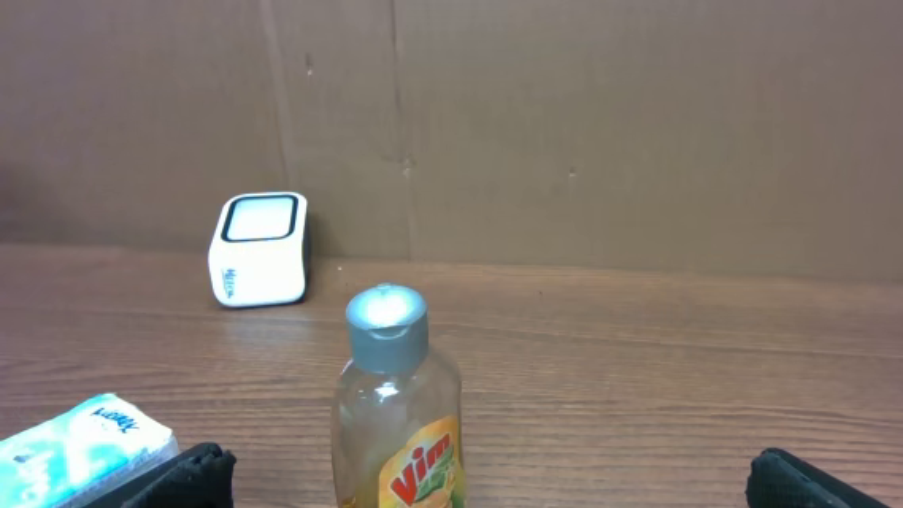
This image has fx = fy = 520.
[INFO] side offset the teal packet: 15.9 cm left
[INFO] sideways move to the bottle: 4.2 cm left
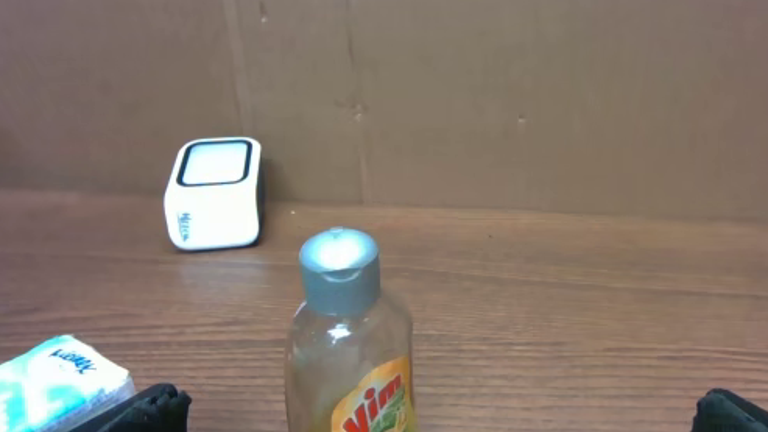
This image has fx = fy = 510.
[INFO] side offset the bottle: 4.2 cm left
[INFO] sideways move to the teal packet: 16.1 cm left
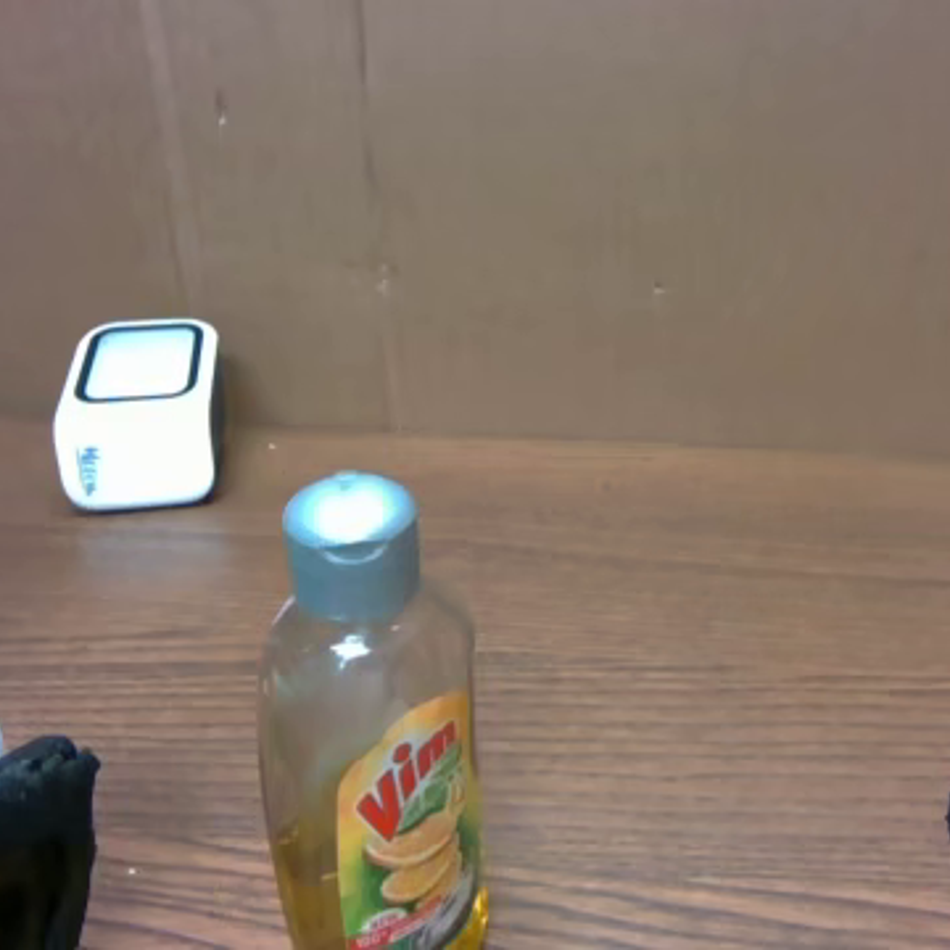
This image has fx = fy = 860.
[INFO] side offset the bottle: 4.2 cm left
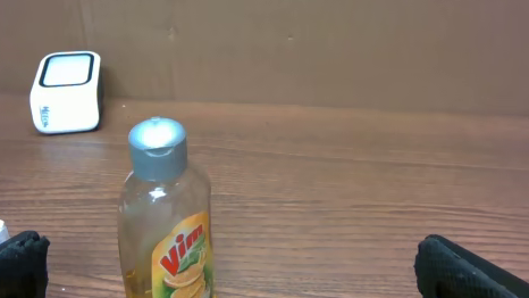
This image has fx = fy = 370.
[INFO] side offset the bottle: 4.3 cm left
